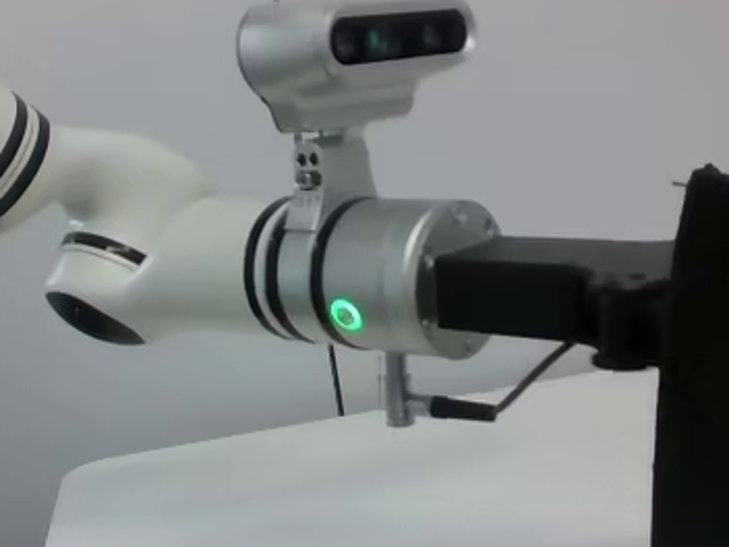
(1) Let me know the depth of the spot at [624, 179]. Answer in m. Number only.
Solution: 0.867
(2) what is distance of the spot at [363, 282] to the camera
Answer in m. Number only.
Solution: 0.463
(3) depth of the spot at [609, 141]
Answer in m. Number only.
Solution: 0.861
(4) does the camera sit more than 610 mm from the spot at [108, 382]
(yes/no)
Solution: Yes.
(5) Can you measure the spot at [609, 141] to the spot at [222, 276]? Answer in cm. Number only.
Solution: 42.5
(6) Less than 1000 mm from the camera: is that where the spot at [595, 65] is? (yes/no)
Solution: Yes.
